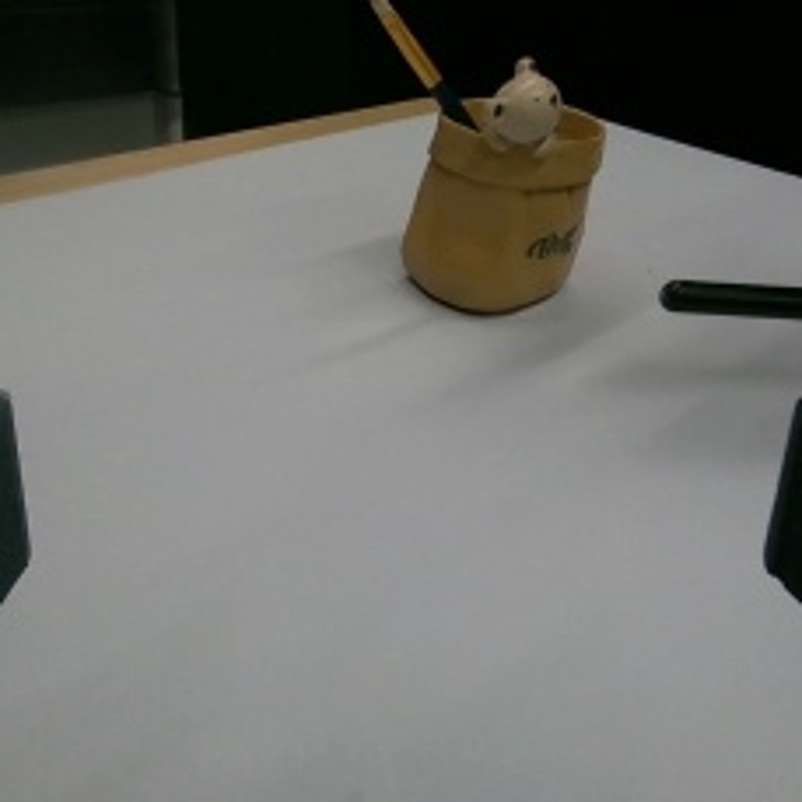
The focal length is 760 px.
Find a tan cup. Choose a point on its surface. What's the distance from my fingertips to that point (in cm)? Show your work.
Where the fingertips would meet: pixel (384, 433), depth ~ 11.4 cm
Tan cup: pixel (492, 239), depth ~ 32.4 cm
Forward = object depth - fingertip depth = 32.4 - 11.4 = 21.0 cm
Right of the fingertips ~ 6.3 cm
Down from the fingertips ~ -6.9 cm
Distance = sqrt(forward**2 + right**2 + down**2) = sqrt(21.0**2 + 6.3**2 + (-6.9)**2) = 23.0 cm
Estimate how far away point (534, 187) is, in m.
0.31
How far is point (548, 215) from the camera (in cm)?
32.1
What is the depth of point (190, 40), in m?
1.77
